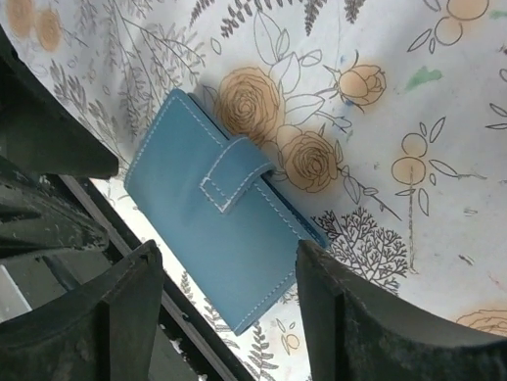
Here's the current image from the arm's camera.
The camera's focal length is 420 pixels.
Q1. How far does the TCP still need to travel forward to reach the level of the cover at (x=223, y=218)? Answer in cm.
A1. Roughly 3.5 cm ahead of the tips.

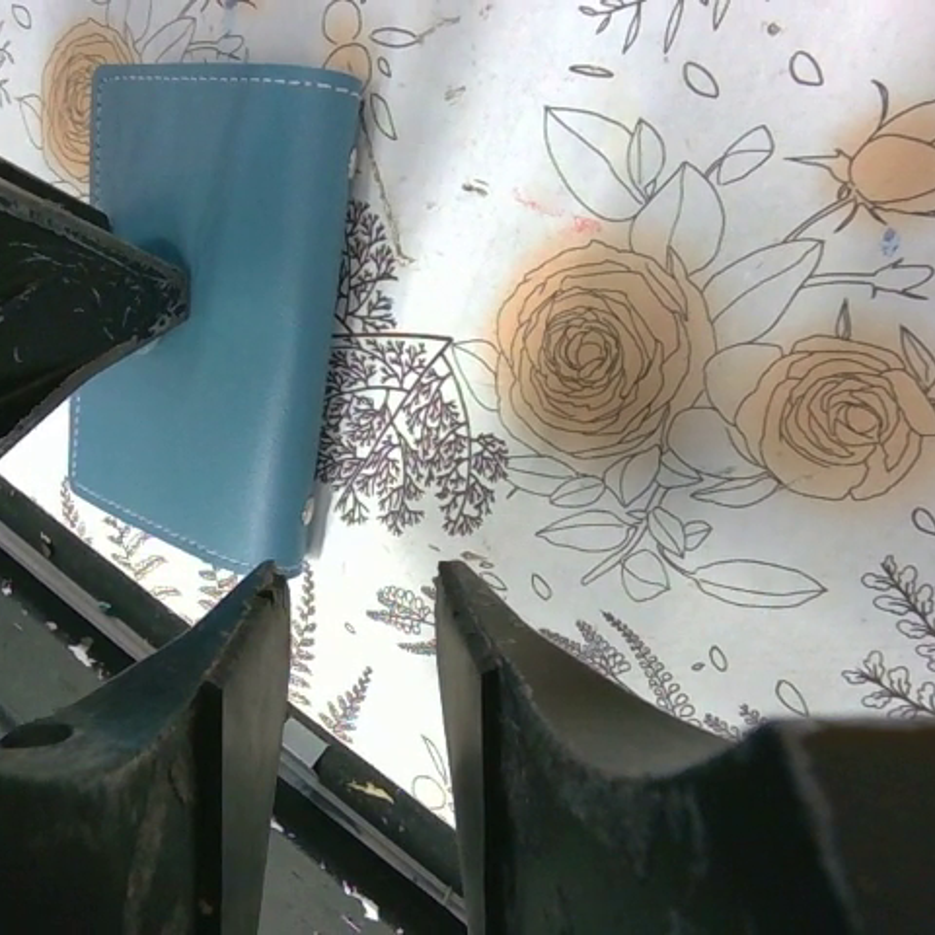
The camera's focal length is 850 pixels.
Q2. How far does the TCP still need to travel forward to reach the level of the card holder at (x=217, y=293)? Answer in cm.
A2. Roughly 6.5 cm ahead of the tips.

